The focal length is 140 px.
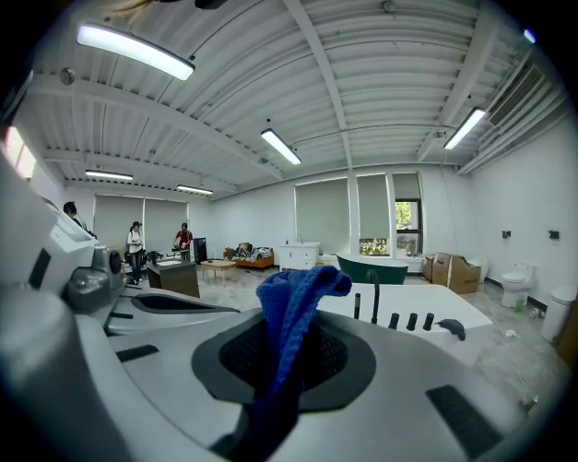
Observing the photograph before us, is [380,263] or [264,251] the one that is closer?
[380,263]

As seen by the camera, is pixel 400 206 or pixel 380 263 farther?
pixel 400 206

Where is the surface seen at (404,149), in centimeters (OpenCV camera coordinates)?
(266.5, -192.6, 249.6)

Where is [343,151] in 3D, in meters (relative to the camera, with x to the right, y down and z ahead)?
(1.255, -1.850, 2.923)

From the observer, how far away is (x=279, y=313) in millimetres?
76

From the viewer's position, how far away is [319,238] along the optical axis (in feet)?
12.800

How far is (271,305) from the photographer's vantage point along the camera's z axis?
0.079 meters

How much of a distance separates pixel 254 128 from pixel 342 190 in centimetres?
263.7

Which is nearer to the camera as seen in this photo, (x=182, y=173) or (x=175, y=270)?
(x=175, y=270)

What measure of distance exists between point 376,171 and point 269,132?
9.626 feet

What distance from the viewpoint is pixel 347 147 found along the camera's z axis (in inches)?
97.69

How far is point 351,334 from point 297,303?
0.034 meters

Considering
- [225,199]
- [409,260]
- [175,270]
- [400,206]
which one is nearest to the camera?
[175,270]

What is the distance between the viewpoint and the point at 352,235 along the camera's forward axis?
3.558m

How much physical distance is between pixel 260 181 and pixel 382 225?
12.448ft

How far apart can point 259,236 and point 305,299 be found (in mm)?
4542

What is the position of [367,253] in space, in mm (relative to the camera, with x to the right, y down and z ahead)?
(2124, 579, 3476)

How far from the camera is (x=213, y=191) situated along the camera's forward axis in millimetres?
4552

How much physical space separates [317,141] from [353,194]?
1.688 metres

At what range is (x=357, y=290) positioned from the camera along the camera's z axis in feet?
3.582

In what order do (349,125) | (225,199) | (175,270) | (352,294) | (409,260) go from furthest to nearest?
(225,199)
(409,260)
(349,125)
(175,270)
(352,294)

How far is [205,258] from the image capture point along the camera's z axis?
4801 millimetres

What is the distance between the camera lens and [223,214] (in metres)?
4.992
